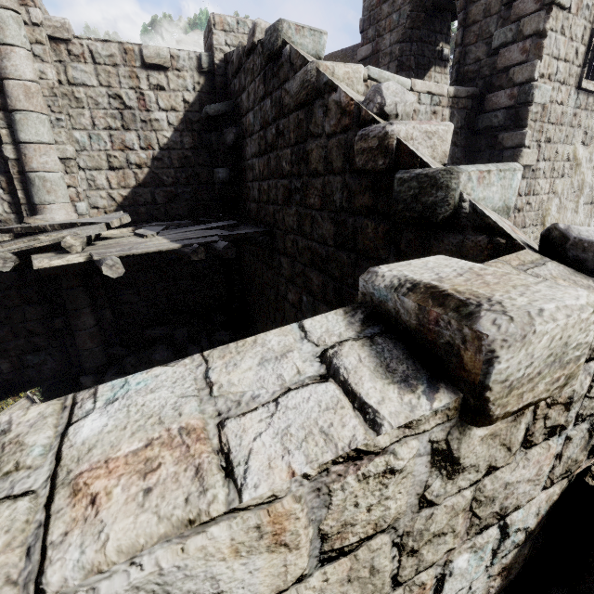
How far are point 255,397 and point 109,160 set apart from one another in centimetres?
933

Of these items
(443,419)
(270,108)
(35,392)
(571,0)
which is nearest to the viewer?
(443,419)

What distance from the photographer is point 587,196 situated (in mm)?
9406

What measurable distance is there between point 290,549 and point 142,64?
10276mm

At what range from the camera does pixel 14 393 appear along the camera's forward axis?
27.9ft

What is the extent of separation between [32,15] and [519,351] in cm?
1050

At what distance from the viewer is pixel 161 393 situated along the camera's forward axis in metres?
1.12

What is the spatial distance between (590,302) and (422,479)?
37.0 inches

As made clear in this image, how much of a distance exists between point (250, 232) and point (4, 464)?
5322 millimetres

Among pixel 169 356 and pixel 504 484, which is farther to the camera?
pixel 169 356

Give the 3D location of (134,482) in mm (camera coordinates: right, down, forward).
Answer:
(-474, 539, 864)

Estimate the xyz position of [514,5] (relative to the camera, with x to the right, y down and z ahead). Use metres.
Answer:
(4.80, -6.43, 6.55)

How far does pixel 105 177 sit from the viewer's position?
8.02 meters

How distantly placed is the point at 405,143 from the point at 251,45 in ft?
15.8

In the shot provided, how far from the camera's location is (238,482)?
86cm

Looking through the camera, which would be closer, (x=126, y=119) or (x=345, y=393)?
(x=345, y=393)

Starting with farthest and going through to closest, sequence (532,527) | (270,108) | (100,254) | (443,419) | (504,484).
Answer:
(270,108), (100,254), (532,527), (504,484), (443,419)

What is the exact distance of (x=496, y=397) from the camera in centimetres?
105

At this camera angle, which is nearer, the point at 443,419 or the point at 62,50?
the point at 443,419

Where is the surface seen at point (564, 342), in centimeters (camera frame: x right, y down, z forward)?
(100, 17, 111)

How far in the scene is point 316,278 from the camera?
4.82 metres

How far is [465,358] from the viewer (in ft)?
3.50

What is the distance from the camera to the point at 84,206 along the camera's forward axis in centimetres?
779
